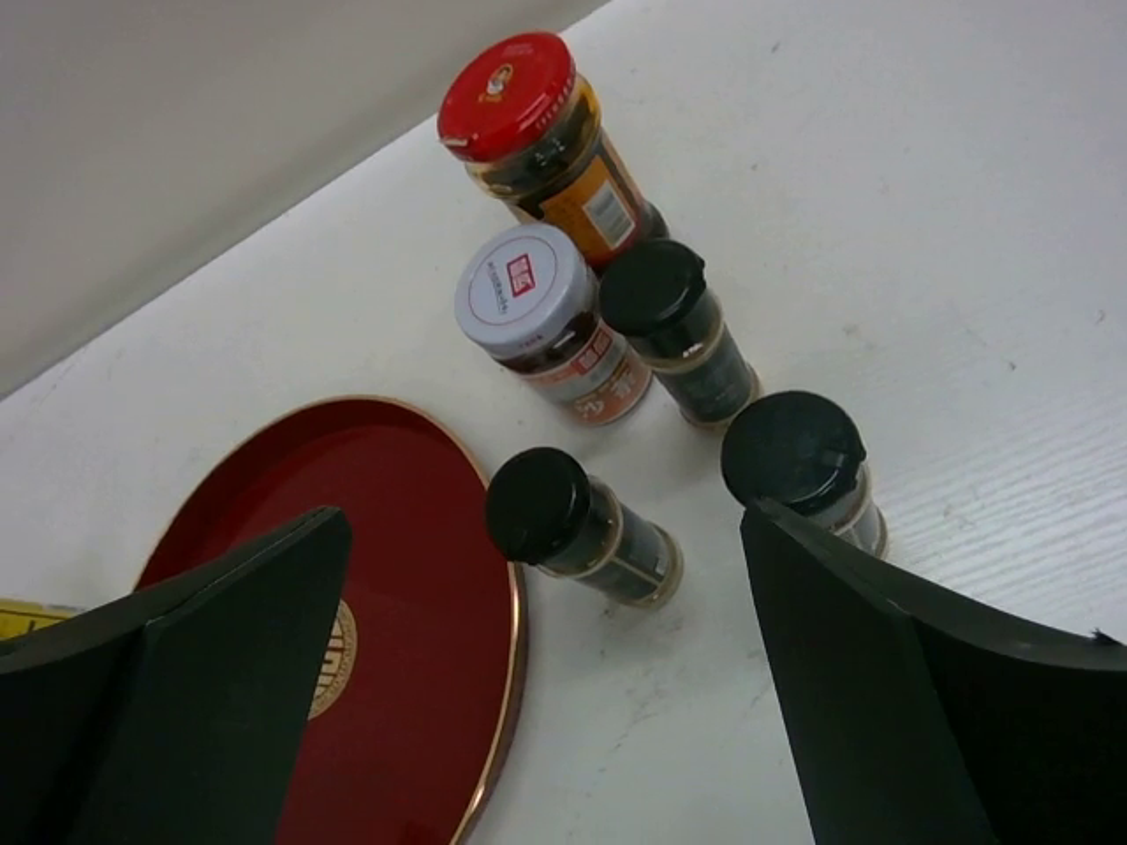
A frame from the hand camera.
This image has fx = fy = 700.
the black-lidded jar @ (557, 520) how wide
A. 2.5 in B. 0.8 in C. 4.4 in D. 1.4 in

D.

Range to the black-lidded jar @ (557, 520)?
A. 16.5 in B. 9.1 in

B.

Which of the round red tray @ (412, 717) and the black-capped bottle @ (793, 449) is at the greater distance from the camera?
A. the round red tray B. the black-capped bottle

A.

